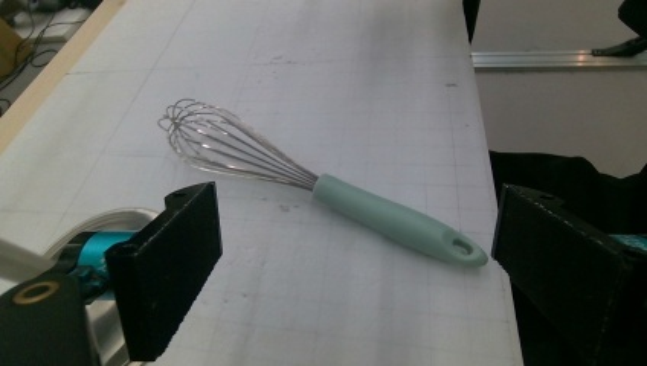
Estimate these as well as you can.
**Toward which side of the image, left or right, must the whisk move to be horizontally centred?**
right

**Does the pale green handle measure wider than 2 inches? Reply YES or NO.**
NO

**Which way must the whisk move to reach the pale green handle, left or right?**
right

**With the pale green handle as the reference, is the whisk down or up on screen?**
up

